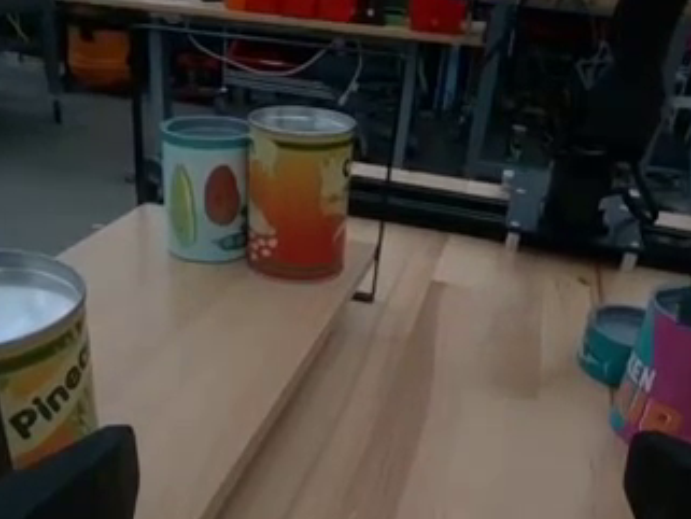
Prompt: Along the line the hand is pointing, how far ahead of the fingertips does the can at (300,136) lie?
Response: ~33.5 cm

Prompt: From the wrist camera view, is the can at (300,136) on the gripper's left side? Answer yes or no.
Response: yes

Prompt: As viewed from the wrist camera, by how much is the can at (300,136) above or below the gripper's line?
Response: 3.1 cm up

